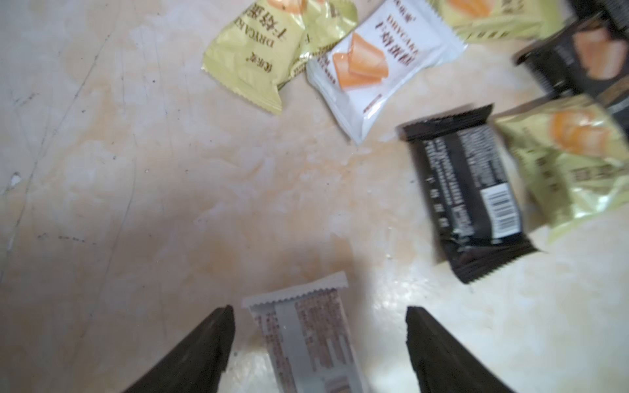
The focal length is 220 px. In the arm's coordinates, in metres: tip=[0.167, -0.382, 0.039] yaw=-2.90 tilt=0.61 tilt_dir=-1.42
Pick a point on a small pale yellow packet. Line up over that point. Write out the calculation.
Small pale yellow packet: at (568, 148)
Spot straight below the gripper: (314, 295)
Gap right in the image ≈ 0.133 m
Gap up in the image ≈ 0.075 m
Image right, in the arm's axes = (cos(yaw), sin(yaw)) = (cos(-2.90), sin(-2.90)) = (-0.971, -0.239)
Image up, in the arm's axes = (-sin(yaw), cos(yaw)) = (0.239, -0.971)
Move = gap right · image right + gap up · image up = 0.133 · (-0.971, -0.239) + 0.075 · (0.239, -0.971) = (-0.111, -0.105) m
Target = tip + move = (0.167, -0.382) + (-0.111, -0.105) = (0.056, -0.487) m
Length of the move = √((-0.111)² + (-0.105)²) = 0.153 m
Lined up before the move (within 0.02 m)? 0.153 ≥ 0.02, so no
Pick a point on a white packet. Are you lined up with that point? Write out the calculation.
White packet: at (403, 41)
Spot straight below the gripper: (314, 295)
Gap right in the image ≈ 0.051 m
Gap up in the image ≈ 0.138 m
Image right, in the arm's axes = (cos(yaw), sin(yaw)) = (cos(-2.90), sin(-2.90)) = (-0.971, -0.239)
Image up, in the arm's axes = (-sin(yaw), cos(yaw)) = (0.239, -0.971)
Move = gap right · image right + gap up · image up = 0.051 · (-0.971, -0.239) + 0.138 · (0.239, -0.971) = (-0.017, -0.146) m
Target = tip + move = (0.167, -0.382) + (-0.017, -0.146) = (0.150, -0.528) m
Length of the move = √((-0.017)² + (-0.146)²) = 0.147 m
Lined up (within 0.02 m)? 0.147 ≥ 0.02, so no
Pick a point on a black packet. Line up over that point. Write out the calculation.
Black packet: at (477, 218)
Spot straight below the gripper: (314, 295)
Gap right in the image ≈ 0.089 m
Gap up in the image ≈ 0.041 m
Image right, in the arm's axes = (cos(yaw), sin(yaw)) = (cos(-2.90), sin(-2.90)) = (-0.971, -0.239)
Image up, in the arm's axes = (-sin(yaw), cos(yaw)) = (0.239, -0.971)
Move = gap right · image right + gap up · image up = 0.089 · (-0.971, -0.239) + 0.041 · (0.239, -0.971) = (-0.077, -0.061) m
Target = tip + move = (0.167, -0.382) + (-0.077, -0.061) = (0.090, -0.443) m
Length of the move = √((-0.077)² + (-0.061)²) = 0.098 m
Lined up before the move (within 0.02 m)? 0.098 ≥ 0.02, so no
